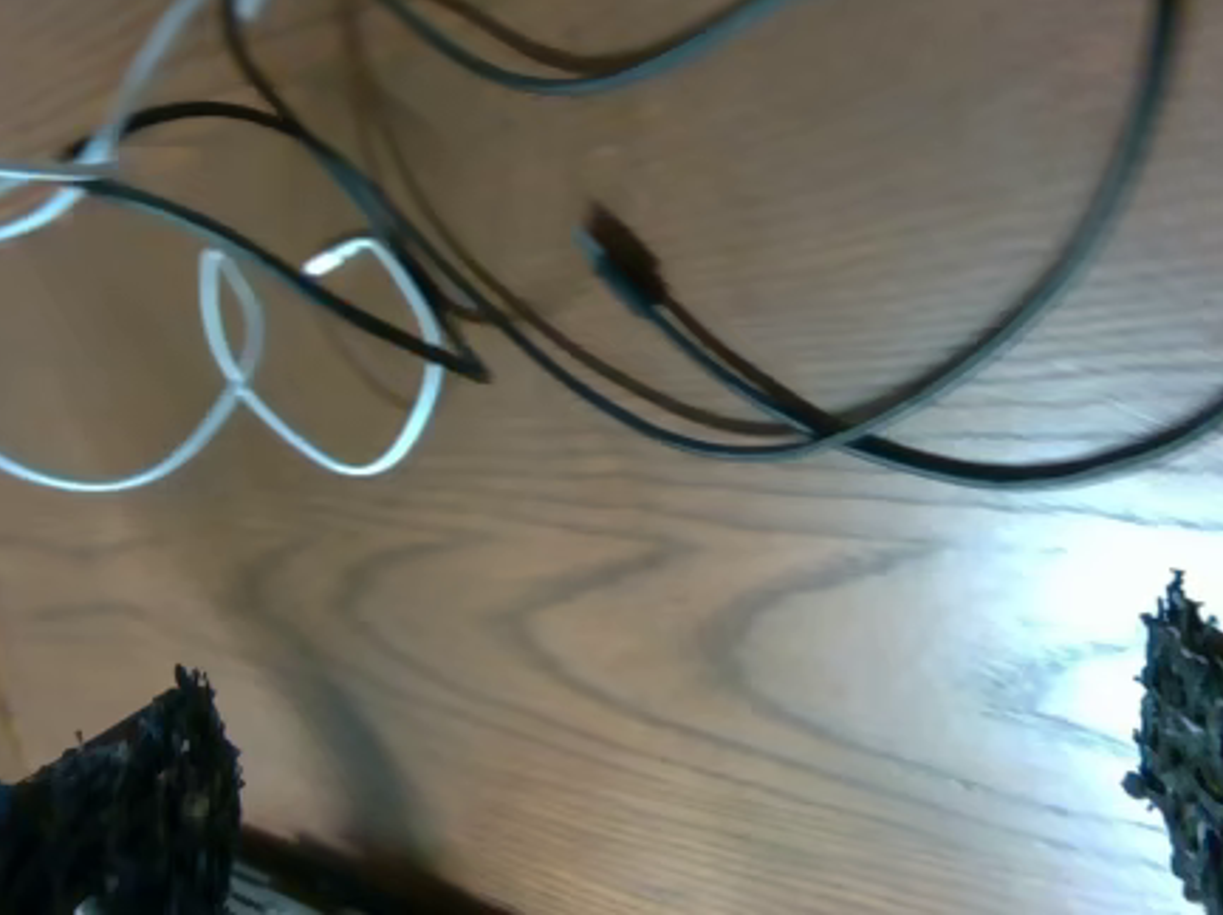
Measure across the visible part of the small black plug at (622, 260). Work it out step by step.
Physical span ~ 3.5 cm
Edges: (587, 221), (660, 303)
Span in the image = sqrt((660 - 587)**2 + (303 - 221)**2) = 110 px
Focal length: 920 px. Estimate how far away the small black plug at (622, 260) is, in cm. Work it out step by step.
Distance from the camera = focal length * physical span / span in the image = 920 * 3.5 / 110 = 29.3 cm
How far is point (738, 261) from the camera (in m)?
0.259
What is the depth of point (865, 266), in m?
0.238
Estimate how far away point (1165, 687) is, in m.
0.089
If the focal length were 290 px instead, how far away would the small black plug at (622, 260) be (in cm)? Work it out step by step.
Distance from the camera = focal length * physical span / span in the image = 290 * 3.5 / 110 = 9.2 cm
